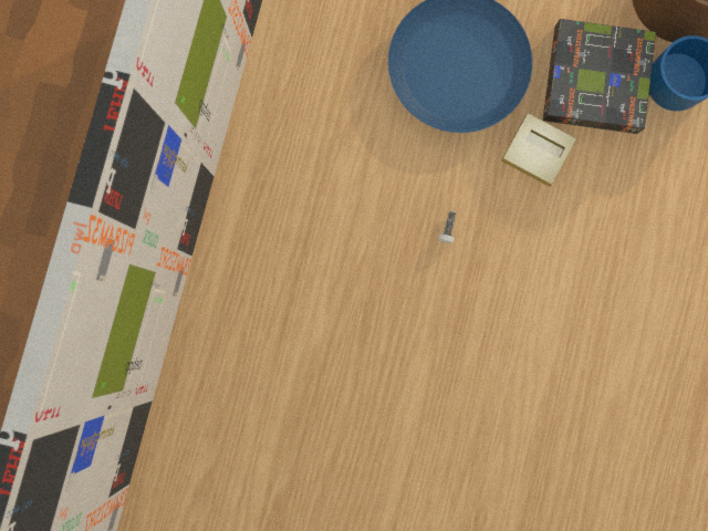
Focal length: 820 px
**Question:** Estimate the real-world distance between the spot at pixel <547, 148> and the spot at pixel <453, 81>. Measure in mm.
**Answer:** around 145 mm

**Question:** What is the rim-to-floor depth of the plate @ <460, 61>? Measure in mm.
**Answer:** around 19 mm

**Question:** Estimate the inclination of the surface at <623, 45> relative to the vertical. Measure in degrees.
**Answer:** around 90°

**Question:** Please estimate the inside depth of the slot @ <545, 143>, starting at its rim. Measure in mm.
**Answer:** around 11 mm

